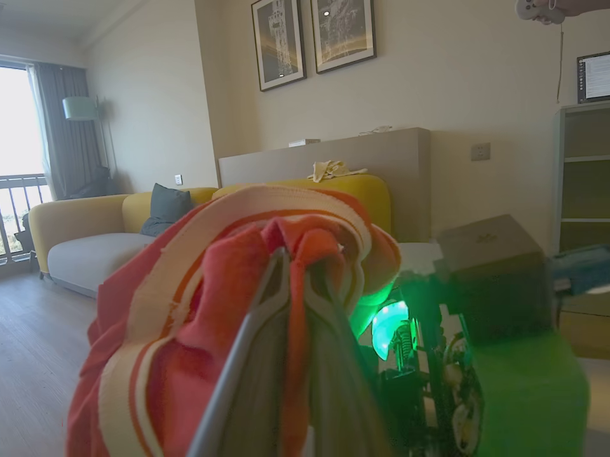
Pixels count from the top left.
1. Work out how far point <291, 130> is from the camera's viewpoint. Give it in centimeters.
Around 209.7cm.
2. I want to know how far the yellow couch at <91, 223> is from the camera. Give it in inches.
Its depth is about 93.4in.
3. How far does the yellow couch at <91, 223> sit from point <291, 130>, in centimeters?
169.2cm
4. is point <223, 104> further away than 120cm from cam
Yes
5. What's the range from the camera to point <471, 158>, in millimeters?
1533mm from the camera.
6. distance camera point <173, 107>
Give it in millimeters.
Estimated at 2376mm.
